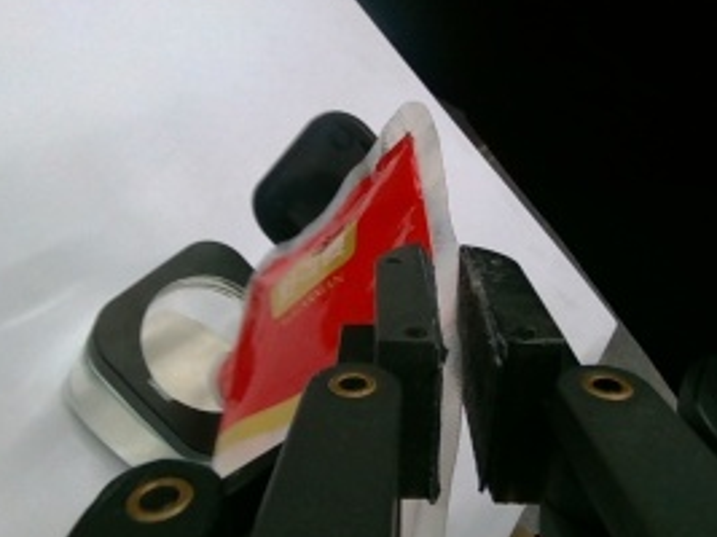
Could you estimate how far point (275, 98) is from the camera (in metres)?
0.419

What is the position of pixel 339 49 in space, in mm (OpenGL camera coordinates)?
(-14, 176, -477)

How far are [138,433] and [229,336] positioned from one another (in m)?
0.082

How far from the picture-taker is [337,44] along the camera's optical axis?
47.7 centimetres

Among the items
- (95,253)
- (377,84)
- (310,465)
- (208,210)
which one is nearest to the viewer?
(310,465)

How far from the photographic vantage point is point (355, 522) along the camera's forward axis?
53 mm

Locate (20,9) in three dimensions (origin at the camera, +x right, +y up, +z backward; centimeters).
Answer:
(-19.2, 14.7, -34.4)

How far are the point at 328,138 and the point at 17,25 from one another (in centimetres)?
23.3

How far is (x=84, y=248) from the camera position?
1.004 feet

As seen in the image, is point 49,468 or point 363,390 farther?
point 49,468

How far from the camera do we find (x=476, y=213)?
482 millimetres

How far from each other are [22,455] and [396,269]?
230mm

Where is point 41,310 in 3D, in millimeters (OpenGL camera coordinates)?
(-150, -20, -283)

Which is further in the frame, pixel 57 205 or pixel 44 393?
pixel 57 205

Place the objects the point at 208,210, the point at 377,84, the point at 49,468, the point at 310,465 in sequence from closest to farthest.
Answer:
the point at 310,465, the point at 49,468, the point at 208,210, the point at 377,84

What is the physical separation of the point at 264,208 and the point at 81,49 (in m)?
0.192

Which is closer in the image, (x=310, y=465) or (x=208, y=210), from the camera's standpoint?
(x=310, y=465)

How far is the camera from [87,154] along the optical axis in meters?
0.328

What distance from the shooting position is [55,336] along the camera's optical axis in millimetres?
280

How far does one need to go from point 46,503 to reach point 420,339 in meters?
0.240

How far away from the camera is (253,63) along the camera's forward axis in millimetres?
422

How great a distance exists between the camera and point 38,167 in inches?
12.26
